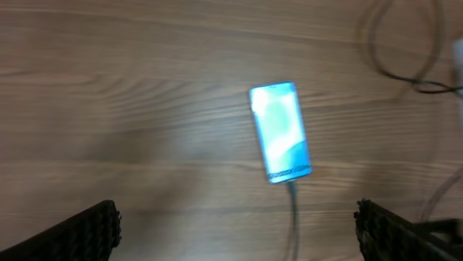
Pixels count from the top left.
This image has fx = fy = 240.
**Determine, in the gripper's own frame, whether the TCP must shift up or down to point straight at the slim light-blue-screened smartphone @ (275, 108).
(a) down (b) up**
a

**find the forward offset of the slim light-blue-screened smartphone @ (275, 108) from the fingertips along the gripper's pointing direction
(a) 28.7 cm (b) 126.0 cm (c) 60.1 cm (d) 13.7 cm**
a

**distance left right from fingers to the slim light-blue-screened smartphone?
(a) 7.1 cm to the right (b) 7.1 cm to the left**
a

